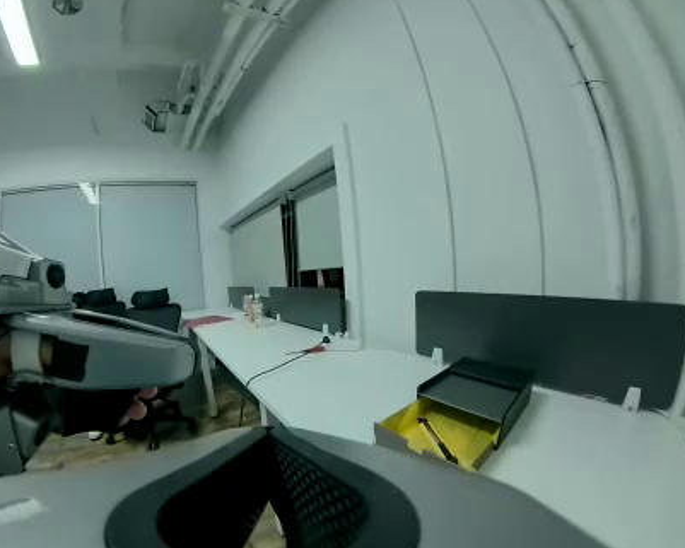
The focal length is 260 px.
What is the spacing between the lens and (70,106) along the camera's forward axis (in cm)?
178.2

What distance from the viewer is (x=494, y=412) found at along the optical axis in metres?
0.464

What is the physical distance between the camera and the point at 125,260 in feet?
7.365

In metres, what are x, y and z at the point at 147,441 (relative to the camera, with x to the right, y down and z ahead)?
(-1.246, 1.132, 1.178)

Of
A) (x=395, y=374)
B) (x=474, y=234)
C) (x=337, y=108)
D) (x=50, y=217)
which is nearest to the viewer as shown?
(x=395, y=374)

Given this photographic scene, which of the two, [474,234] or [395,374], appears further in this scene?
[474,234]

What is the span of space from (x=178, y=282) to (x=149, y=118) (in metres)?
2.124

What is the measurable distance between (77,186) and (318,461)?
3600 mm

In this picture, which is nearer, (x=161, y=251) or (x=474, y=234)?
(x=474, y=234)

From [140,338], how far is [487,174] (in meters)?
1.036

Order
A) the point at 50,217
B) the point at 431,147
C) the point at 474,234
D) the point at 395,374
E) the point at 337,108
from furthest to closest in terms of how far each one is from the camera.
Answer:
the point at 50,217, the point at 337,108, the point at 431,147, the point at 474,234, the point at 395,374

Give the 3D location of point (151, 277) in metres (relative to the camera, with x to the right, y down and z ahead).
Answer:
(-2.166, -0.006, 2.427)

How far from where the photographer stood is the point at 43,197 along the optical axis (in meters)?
1.615

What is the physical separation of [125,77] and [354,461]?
4404 millimetres

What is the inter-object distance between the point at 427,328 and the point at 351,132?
1.023m

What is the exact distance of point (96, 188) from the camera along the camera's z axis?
6.707 ft

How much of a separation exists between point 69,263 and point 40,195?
0.921 metres

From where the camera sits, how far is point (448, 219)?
3.220ft

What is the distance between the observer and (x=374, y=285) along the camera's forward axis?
1.256 m

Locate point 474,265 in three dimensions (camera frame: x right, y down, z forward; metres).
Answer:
(0.465, -0.035, 0.920)

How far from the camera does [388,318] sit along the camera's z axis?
47.34 inches

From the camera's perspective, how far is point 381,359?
38.29 inches

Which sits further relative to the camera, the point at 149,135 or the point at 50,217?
the point at 149,135
